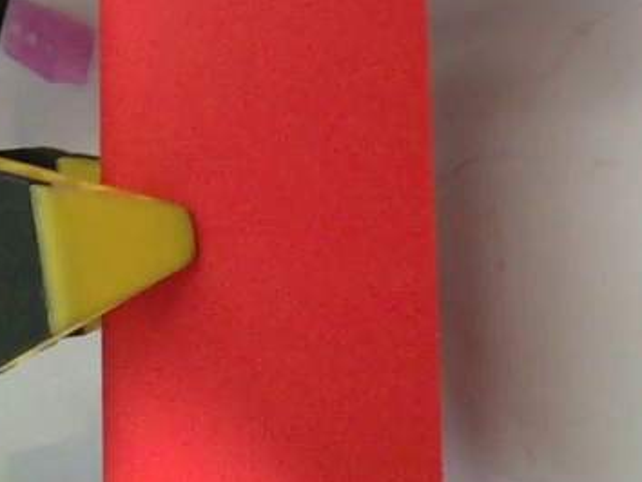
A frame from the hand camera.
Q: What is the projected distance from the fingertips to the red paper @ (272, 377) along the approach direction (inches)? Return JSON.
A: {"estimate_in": 2.5}
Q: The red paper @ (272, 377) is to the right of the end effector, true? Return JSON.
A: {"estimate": false}
